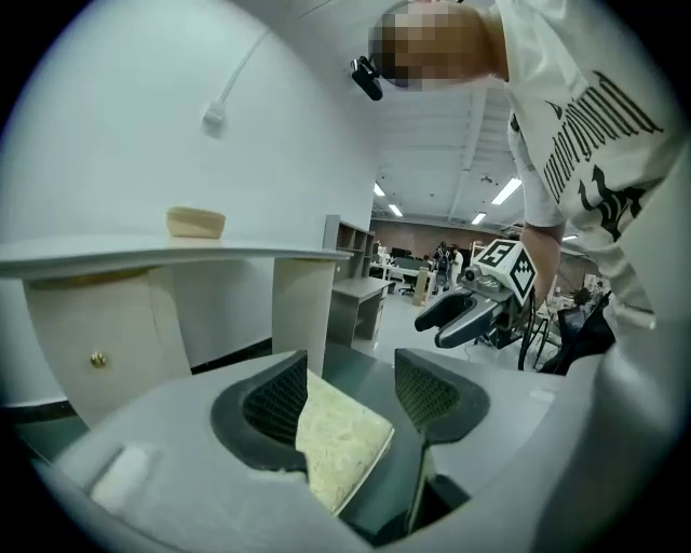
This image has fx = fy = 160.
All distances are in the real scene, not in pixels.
What is the distance between pixel x=343, y=154 and pixel x=251, y=269, measured point to point? No need to be exact.

Roughly 134 centimetres

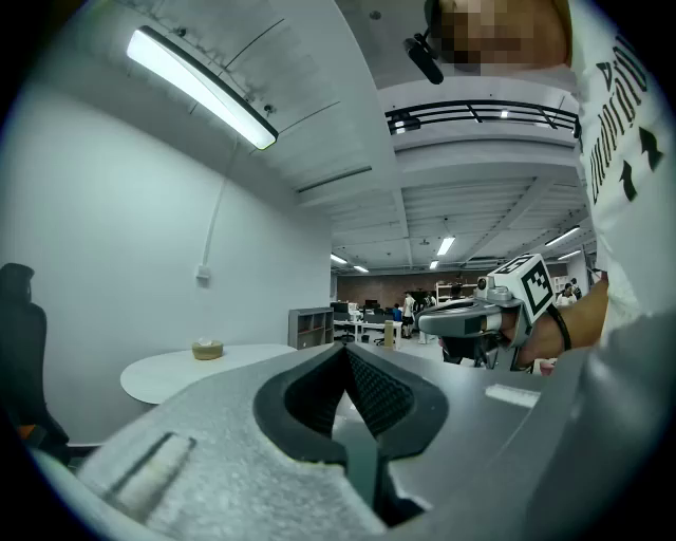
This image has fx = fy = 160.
What is the distance between pixel x=446, y=234 and pixel x=379, y=213, measured point to point? No need to be exact.

Roughly 180 centimetres

